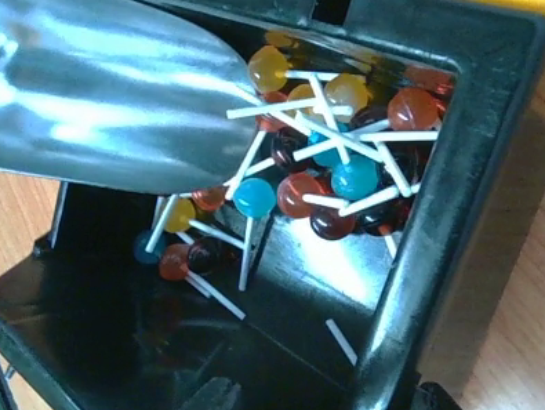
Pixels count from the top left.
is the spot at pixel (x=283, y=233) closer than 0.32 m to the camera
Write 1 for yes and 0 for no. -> 1
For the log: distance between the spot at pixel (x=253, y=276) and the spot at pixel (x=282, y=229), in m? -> 0.022 m
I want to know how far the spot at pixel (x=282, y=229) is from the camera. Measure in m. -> 0.193 m
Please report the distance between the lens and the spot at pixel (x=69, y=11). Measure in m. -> 0.165 m
